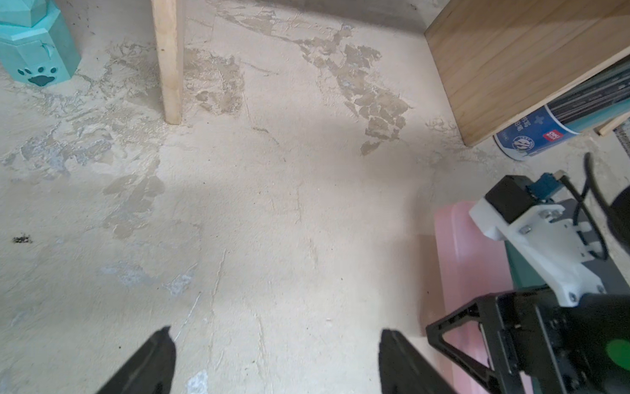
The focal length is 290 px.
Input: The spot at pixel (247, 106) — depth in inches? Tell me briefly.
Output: 12 inches, roughly.
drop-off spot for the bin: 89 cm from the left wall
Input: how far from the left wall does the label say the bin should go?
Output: 89 cm
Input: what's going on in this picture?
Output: it's a view down at a worn, patchy pale floor with a turquoise object at the top left, wooden furniture along the top, and a robot arm or gripper next to a pink item on the right.
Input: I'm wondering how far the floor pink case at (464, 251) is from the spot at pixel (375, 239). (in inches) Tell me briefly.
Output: Looks like 3 inches.
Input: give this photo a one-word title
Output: floor
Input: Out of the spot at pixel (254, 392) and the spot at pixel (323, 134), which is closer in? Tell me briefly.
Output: The spot at pixel (254, 392) is nearer the lens.
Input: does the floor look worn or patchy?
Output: yes, it has lots of flaky, discoloured patches.
